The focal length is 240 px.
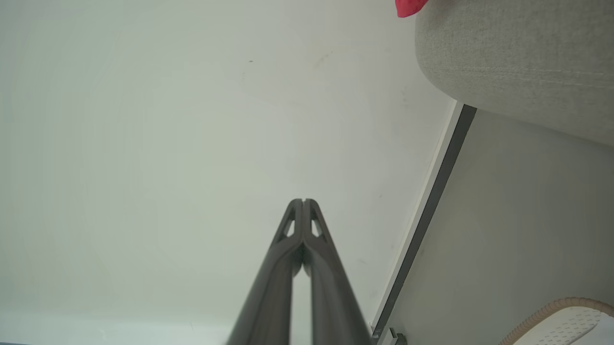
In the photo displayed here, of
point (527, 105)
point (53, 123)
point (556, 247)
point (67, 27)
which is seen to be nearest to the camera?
point (527, 105)

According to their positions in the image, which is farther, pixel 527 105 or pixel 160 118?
pixel 160 118

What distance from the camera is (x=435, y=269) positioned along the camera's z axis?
74.8 cm

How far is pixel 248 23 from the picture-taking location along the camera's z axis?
1.640 ft

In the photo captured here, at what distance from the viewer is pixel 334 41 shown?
0.53 meters

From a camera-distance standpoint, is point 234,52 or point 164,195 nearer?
point 234,52

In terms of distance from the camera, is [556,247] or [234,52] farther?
[234,52]

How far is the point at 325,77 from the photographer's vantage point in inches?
22.12

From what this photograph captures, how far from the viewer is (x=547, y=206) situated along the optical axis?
1.413ft

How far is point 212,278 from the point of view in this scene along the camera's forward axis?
0.86m

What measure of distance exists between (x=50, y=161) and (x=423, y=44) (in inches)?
36.50

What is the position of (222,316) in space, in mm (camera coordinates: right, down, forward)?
(-356, 533, 973)

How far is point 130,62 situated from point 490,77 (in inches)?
26.78

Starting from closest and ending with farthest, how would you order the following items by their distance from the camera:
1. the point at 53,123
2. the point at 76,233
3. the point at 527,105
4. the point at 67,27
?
the point at 527,105 → the point at 67,27 → the point at 53,123 → the point at 76,233

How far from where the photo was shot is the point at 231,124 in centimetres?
60.3

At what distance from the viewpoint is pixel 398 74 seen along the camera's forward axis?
569 mm

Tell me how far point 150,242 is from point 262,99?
604mm

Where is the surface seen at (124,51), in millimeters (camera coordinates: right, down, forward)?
(-412, -315, 507)

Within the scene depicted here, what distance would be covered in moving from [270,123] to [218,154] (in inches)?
6.72

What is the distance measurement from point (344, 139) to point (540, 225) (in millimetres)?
462

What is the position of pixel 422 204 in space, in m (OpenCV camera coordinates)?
(0.371, 0.047, 0.748)

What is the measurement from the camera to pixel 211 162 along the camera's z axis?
0.65m

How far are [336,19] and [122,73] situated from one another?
50.7 centimetres
